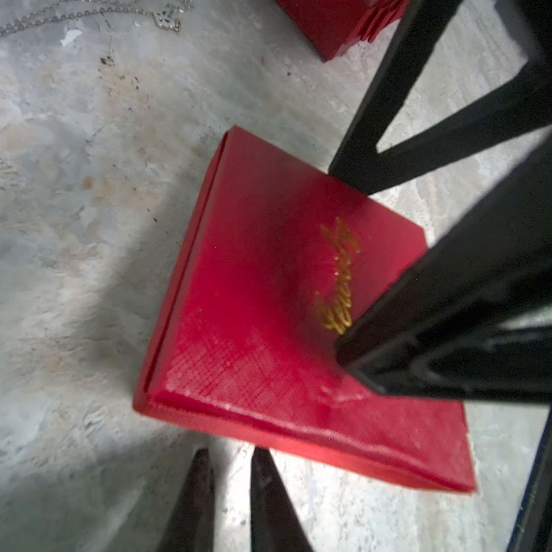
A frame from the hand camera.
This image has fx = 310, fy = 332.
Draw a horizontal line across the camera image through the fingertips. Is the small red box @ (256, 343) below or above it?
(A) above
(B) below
(A) above

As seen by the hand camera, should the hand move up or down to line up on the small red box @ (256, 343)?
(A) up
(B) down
(A) up

